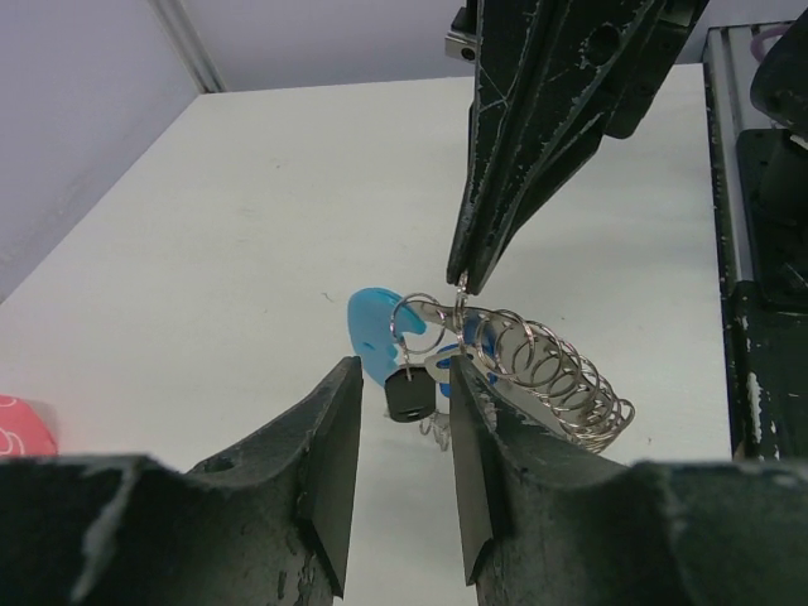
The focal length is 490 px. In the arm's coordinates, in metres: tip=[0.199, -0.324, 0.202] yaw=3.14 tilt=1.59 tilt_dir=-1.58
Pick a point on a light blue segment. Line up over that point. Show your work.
Light blue segment: pixel (371, 326)
Where the gripper would land: (486, 538)
Gap right in the image ≈ -0.022 m
Gap up in the image ≈ 0.042 m
Image right, in the arm's axes = (cos(yaw), sin(yaw)) = (cos(3.14), sin(3.14)) = (-1.000, 0.002)
Image up, in the arm's axes = (-sin(yaw), cos(yaw)) = (-0.002, -1.000)
Move = gap right × image right + gap up × image up = -0.022 × (-1.000, 0.002) + 0.042 × (-0.002, -1.000) = (0.022, -0.042) m
Target = tip + move = (0.199, -0.324) + (0.022, -0.042) = (0.221, -0.366) m
Distance to move = √(0.022² + (-0.042)²) = 0.047 m
Already lined up (within 0.02 m)? 0.047 ≥ 0.02, so no
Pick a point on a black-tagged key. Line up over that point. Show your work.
Black-tagged key: pixel (408, 394)
Where the gripper would land: (486, 538)
Gap right in the image ≈ -0.009 m
Gap up in the image ≈ 0.014 m
Image right, in the arm's axes = (cos(yaw), sin(yaw)) = (cos(3.14), sin(3.14)) = (-1.000, 0.002)
Image up, in the arm's axes = (-sin(yaw), cos(yaw)) = (-0.002, -1.000)
Move = gap right × image right + gap up × image up = -0.009 × (-1.000, 0.002) + 0.014 × (-0.002, -1.000) = (0.009, -0.014) m
Target = tip + move = (0.199, -0.324) + (0.009, -0.014) = (0.208, -0.338) m
Distance to move = √(0.009² + (-0.014)²) = 0.017 m
Already lined up (within 0.02 m)? 0.017 < 0.02, so yes
